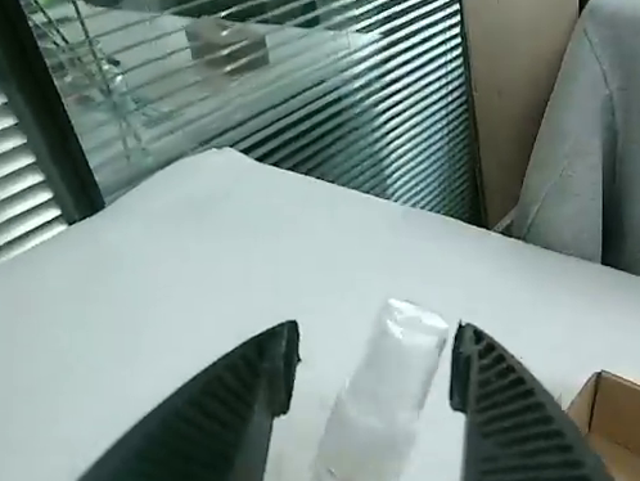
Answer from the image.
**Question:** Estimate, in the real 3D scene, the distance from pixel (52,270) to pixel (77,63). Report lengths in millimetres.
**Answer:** 235 millimetres

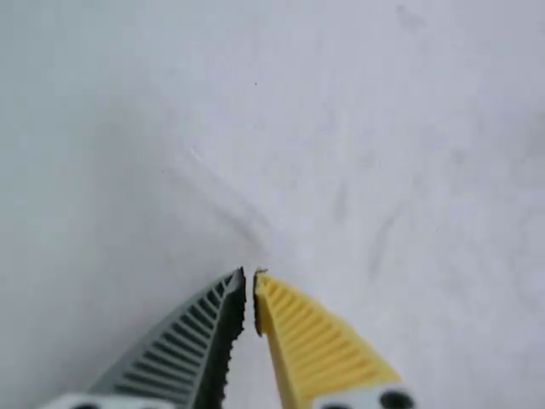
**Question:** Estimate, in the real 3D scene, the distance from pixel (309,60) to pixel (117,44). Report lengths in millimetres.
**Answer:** 110 millimetres

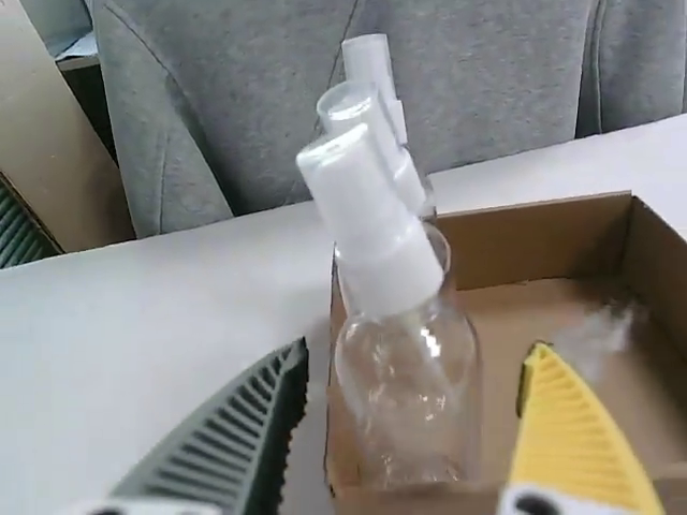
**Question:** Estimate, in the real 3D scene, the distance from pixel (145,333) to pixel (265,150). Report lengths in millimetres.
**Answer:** 192 millimetres

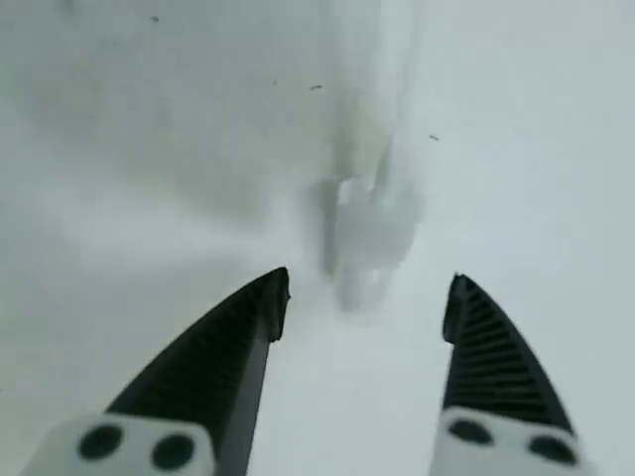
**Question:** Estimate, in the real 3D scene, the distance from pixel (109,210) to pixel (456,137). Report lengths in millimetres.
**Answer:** 107 millimetres

